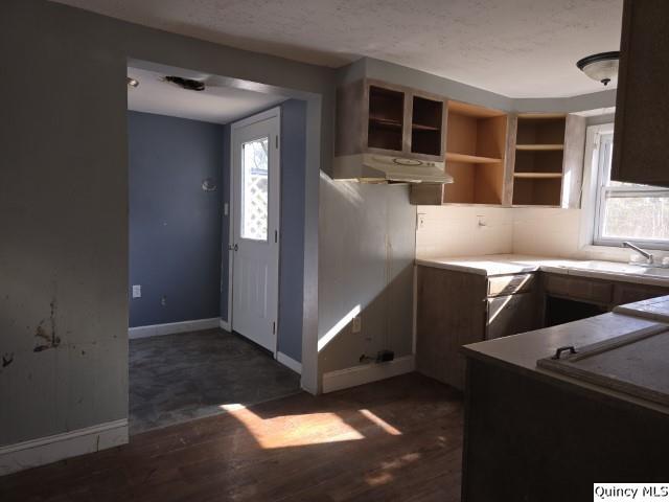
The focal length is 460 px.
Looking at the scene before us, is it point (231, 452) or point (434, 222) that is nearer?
point (231, 452)

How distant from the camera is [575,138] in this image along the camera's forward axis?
3805 millimetres

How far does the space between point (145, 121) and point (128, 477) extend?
3.32 metres

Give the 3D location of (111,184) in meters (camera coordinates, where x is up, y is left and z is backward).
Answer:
(0.35, 1.17, -2.41)

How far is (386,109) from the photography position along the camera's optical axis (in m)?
3.24

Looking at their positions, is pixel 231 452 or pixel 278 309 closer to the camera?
pixel 231 452

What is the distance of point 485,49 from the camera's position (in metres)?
2.75

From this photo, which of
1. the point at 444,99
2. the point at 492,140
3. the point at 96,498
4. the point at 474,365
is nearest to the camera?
the point at 474,365

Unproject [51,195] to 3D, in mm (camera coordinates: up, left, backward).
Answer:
(276, 1394, -2264)

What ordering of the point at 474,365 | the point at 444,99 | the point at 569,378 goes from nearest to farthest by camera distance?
the point at 569,378 < the point at 474,365 < the point at 444,99

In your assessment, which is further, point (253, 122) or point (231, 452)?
point (253, 122)

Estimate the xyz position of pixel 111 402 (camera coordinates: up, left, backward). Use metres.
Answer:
(-0.81, 1.20, -2.47)

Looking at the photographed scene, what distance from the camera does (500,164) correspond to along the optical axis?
149 inches

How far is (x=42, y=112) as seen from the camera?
2221 millimetres

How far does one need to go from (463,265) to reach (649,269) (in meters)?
1.27

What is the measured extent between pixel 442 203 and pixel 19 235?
2.66 meters

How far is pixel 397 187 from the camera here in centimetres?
353

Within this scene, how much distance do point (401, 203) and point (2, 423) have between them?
278cm

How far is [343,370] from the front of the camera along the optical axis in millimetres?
3322

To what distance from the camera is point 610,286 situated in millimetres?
2986

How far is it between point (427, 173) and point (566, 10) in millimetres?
1141

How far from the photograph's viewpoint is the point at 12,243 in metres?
2.19

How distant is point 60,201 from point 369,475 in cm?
205
